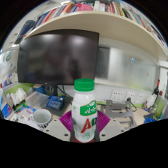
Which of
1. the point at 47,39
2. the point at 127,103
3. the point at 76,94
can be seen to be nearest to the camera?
the point at 76,94

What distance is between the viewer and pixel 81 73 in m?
0.358

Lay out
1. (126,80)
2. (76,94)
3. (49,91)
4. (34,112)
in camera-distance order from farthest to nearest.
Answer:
(49,91), (126,80), (34,112), (76,94)

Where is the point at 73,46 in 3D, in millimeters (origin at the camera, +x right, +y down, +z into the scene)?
(-59, -196, 299)

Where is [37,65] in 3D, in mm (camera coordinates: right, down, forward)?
(-270, -105, 298)

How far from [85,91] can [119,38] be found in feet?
1.363

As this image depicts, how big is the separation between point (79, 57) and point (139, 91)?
49.3cm

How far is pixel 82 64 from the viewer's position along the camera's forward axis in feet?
1.120

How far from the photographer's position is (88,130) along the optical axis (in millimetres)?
102

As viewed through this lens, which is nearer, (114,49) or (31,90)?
(114,49)

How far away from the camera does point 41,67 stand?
30.6cm

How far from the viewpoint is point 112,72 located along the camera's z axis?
402 mm

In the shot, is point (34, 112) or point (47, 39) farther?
point (47, 39)

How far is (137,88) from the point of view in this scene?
1.267 ft

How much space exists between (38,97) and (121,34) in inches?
24.48

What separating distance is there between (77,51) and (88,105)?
30.0 cm

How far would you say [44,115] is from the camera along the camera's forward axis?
20.7 cm

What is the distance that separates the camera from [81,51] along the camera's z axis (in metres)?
0.316

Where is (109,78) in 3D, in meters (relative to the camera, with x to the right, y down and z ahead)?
(0.171, -0.035, 0.418)

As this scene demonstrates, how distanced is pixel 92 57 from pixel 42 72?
0.297 m

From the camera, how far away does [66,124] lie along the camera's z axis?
0.266ft

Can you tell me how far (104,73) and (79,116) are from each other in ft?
1.213

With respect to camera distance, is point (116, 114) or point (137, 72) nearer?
point (116, 114)
